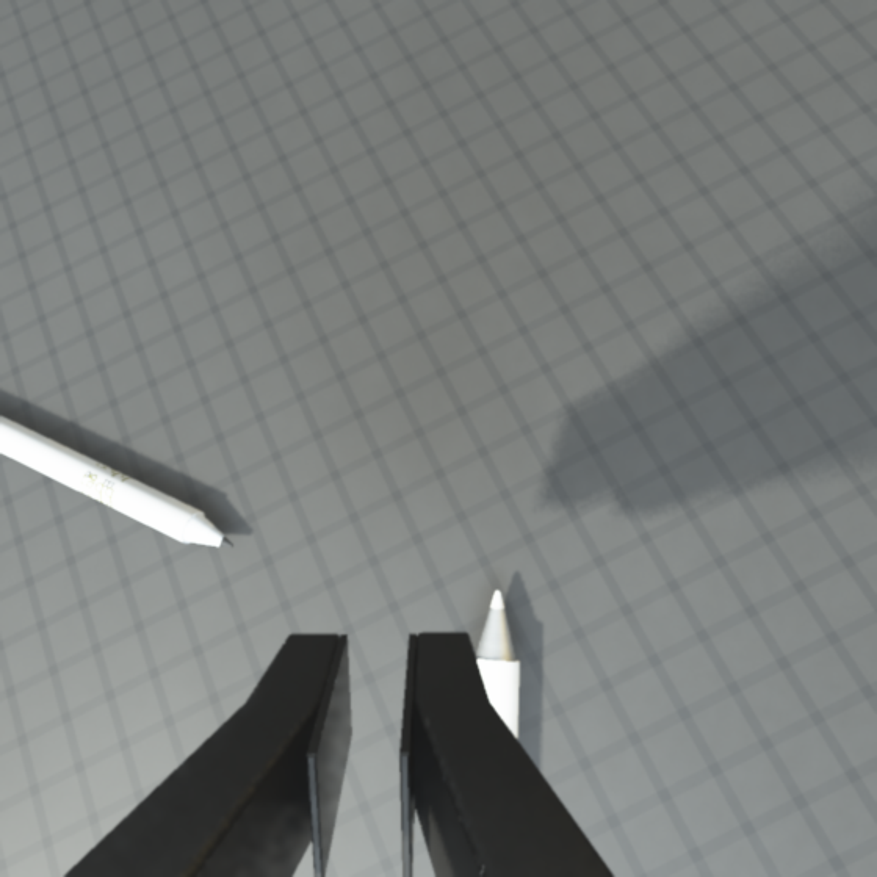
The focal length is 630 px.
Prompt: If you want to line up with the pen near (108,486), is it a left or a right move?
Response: Left.

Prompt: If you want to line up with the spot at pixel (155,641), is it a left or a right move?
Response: Left.

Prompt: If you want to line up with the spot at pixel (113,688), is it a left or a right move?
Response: Left.

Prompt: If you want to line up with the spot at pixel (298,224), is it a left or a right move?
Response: Left.

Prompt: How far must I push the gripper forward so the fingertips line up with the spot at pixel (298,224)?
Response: Roughly 0.116 m.

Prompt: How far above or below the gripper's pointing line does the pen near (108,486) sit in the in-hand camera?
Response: 0.012 m up.

